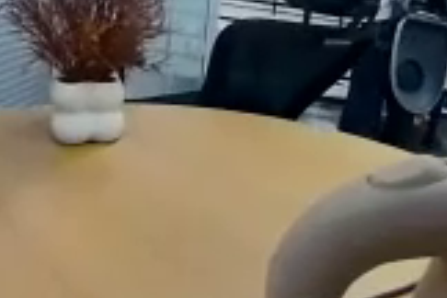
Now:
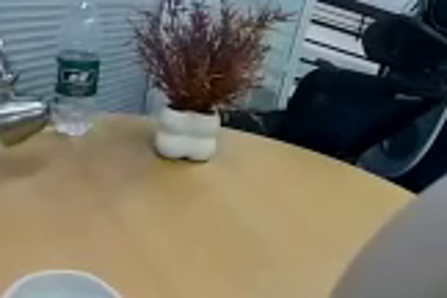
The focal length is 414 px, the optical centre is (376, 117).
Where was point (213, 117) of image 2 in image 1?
[116, 85]
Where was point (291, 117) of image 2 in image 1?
[212, 85]
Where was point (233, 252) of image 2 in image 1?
[158, 235]
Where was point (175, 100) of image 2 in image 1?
[65, 71]
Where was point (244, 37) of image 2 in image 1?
out of view
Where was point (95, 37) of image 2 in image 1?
out of view
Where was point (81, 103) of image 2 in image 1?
out of view
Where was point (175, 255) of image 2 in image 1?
[84, 252]
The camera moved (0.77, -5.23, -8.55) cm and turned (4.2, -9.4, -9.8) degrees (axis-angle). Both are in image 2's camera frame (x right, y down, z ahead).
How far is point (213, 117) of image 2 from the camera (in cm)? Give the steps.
In image 1: (116, 85)
Lens distortion: too large to triangulate
Depth by eye ~ 60.8 cm
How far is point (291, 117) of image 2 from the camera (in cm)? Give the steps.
In image 1: (212, 85)
Lens distortion: too large to triangulate
Depth by eye ~ 100.3 cm
